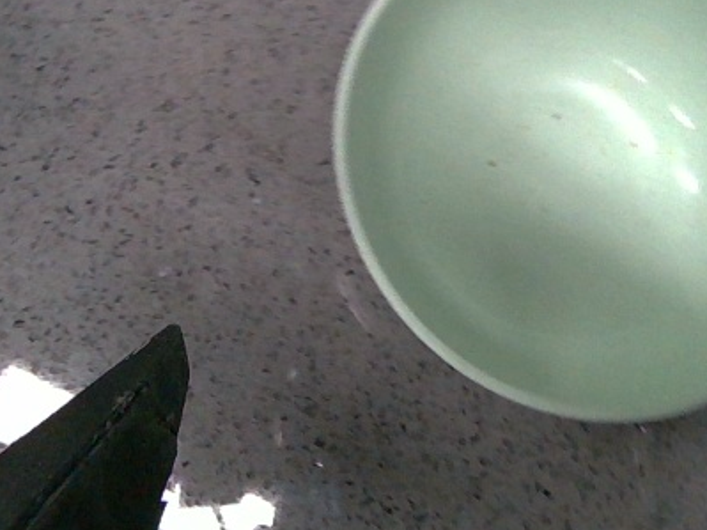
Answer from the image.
Where does the green bowl at <590, 158> sit, left or right, with respect to the gripper? -> right
Would the hand remain short of the green bowl at <590, 158> following a 30 cm forward move along its axis? -> no
